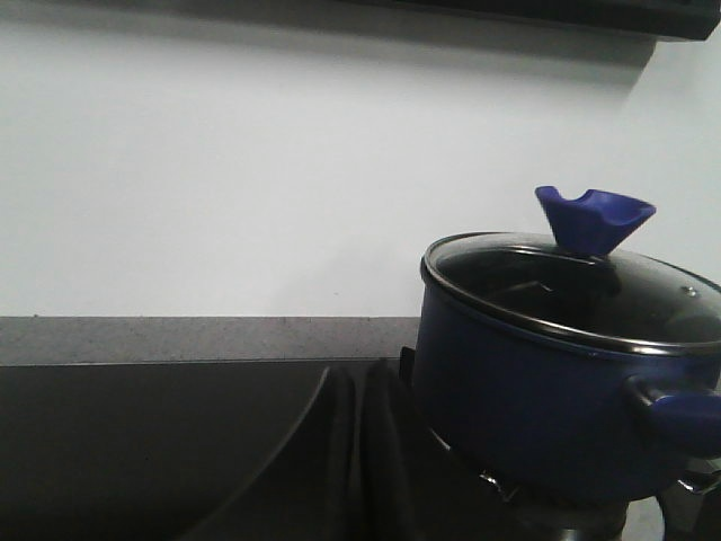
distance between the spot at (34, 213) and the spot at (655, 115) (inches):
24.3
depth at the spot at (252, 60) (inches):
19.4
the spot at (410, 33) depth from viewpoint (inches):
20.2
